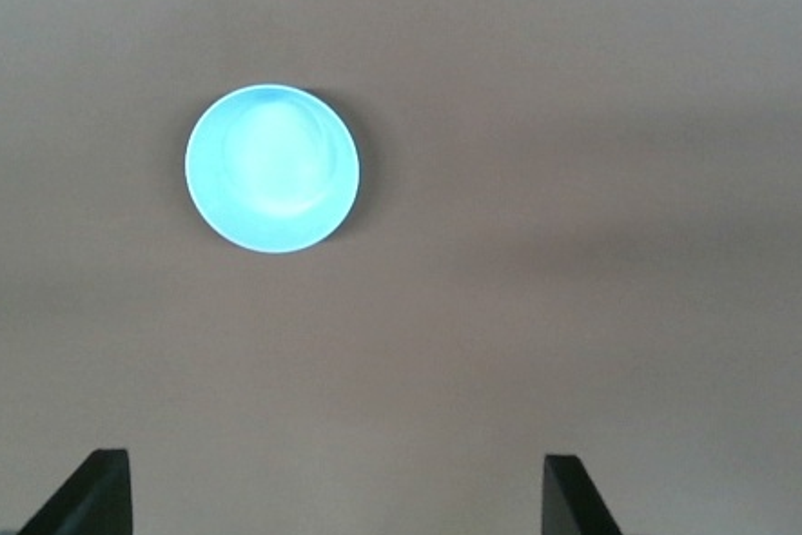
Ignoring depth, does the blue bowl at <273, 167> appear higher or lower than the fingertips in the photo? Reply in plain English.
In the photo, the blue bowl at <273, 167> appears higher than the fingertips.
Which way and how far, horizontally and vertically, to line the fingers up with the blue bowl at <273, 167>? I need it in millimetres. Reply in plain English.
Along its own axes, the gripper should go toward the blue bowl at <273, 167> by 73 mm left and 53 mm up.
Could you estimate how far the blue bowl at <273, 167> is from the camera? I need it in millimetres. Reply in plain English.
The camera is separated from the blue bowl at <273, 167> by 526 mm.
